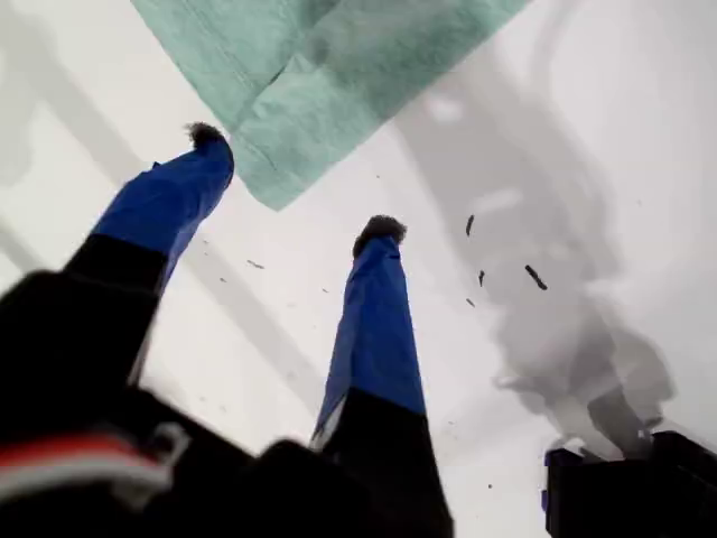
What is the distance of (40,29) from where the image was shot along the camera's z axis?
0.911ft

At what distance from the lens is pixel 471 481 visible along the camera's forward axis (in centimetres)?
35.7

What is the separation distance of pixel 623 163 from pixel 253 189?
17.2cm

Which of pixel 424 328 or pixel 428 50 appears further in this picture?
pixel 424 328

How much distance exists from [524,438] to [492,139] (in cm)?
18.2

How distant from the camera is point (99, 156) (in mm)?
314

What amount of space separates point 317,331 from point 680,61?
22.4 cm

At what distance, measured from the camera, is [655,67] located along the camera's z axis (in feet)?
0.630

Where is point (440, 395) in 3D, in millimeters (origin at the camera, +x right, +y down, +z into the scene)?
(51, 74, 325)

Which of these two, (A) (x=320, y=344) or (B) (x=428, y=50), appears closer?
(B) (x=428, y=50)

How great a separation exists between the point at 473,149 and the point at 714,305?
11.9 cm

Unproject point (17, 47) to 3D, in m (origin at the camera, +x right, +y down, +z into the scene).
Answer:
(-0.177, -0.116, 0.290)

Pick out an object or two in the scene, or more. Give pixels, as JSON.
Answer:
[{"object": "tshirt", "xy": [326, 56]}]

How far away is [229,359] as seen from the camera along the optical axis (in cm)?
37.8

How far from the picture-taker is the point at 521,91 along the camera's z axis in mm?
213

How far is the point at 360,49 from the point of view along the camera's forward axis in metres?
0.224

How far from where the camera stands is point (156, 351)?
401 millimetres
